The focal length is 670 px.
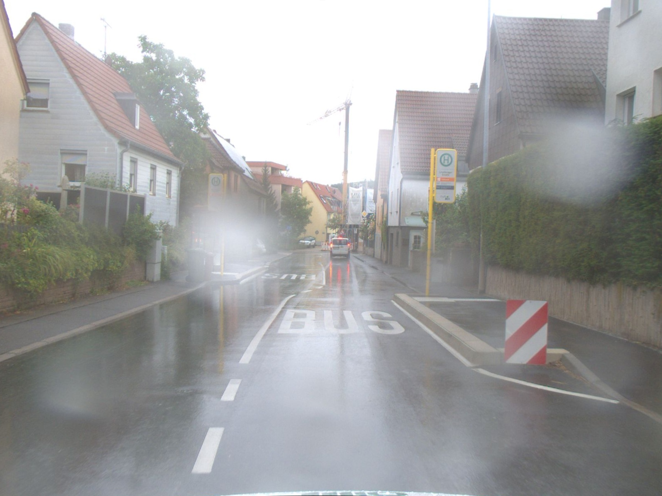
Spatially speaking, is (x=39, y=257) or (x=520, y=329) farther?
(x=39, y=257)

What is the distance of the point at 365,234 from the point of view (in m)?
76.3

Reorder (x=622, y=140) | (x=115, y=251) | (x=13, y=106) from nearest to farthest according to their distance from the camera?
(x=622, y=140)
(x=13, y=106)
(x=115, y=251)

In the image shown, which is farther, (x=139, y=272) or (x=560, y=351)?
(x=139, y=272)

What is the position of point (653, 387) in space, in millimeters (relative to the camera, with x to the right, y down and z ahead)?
(3591, 1482, 7500)

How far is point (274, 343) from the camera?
10.3 meters

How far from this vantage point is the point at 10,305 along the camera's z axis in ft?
39.3

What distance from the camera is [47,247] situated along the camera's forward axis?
44.4ft

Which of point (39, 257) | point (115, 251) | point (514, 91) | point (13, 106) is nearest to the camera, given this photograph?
point (39, 257)

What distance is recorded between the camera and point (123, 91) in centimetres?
3137

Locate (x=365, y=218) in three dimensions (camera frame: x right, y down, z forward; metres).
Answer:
(3.88, -3.16, 75.39)

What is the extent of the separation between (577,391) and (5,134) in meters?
13.9

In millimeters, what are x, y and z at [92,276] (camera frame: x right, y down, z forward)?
(-5785, 669, 16114)

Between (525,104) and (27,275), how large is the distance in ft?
58.7

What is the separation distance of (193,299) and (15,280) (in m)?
10.4

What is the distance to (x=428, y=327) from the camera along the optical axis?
838 cm

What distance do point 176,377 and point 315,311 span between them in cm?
738

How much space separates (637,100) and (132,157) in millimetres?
18449

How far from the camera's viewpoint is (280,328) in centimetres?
1160

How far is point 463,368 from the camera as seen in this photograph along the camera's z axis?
27.2ft

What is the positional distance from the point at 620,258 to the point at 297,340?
5.07 metres

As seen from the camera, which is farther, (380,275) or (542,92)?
(542,92)

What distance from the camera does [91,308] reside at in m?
13.4
